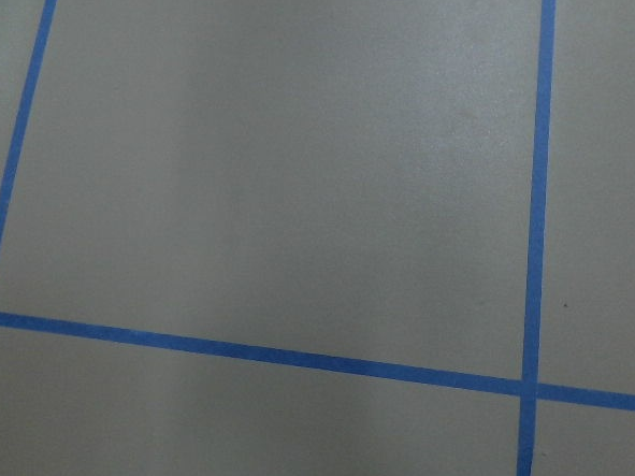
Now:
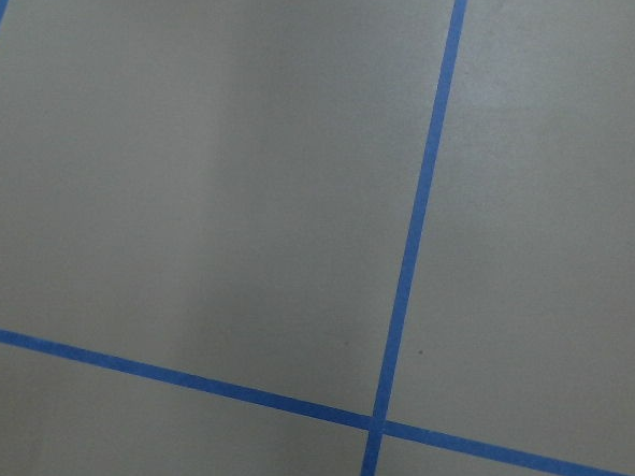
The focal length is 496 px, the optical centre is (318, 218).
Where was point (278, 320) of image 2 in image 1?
[404, 286]
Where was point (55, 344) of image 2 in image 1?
[155, 335]
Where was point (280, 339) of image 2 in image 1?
[409, 305]
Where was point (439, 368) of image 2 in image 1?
[589, 320]
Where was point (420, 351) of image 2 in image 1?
[565, 305]
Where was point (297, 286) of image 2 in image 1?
[419, 247]
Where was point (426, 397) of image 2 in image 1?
[578, 353]
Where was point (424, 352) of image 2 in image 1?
[570, 305]
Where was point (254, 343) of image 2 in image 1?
[379, 313]
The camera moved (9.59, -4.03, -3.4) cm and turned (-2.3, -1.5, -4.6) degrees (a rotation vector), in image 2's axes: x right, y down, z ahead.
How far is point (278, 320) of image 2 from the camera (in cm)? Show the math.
Match in image 1: (404, 286)
Lens distortion: small
Corrected for the turn = (404, 286) rotated by (2.3, 1.5, 4.6) degrees = (412, 273)
Parallax in x = 412 - 278 = 134 px
Pixels from centre = 412 - 318 = 94 px
Depth = (focal length * move right - pixels from centre * move ahead) / parallax = (496 * 9.59 - 94 * (-3.4)) / 134 = (4756.64 - (-319.6)) / 134 = 5076.24 / 134 = 37.9 cm
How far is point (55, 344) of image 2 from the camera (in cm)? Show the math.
Match in image 1: (155, 335)
Lens distortion: small
Corrected for the turn = (155, 335) rotated by (2.3, 1.5, 4.6) degrees = (163, 301)
Parallax in x = 163 - 55 = 108 px
Pixels from centre = 163 - 318 = -155 px
Depth = (focal length * move right - pixels from centre * move ahead) / parallax = (496 * 9.59 - (-155) * (-3.4)) / 108 = (4756.64 - 527) / 108 = 4229.64 / 108 = 39.2 cm
